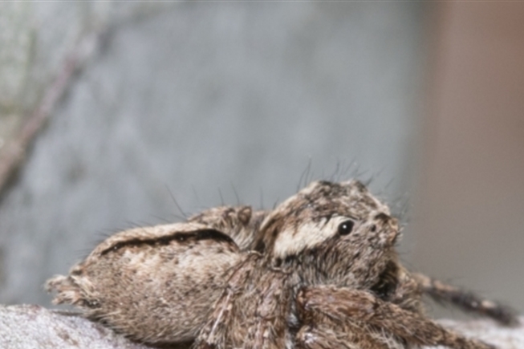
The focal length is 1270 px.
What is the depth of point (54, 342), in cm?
2.5
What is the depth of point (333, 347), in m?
0.03
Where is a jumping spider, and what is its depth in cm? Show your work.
Location: (278, 296)
Endpoints: (50, 280), (515, 318)
Size in pixels = sqrt((515 - 50)^2 + (318 - 280)^2) = 467 px
Physical size: about 1.0 cm
Distance = focal length * physical size / size in pixels = 1270 * 1.0 / 467 = 2.7 cm
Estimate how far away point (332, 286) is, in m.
0.03
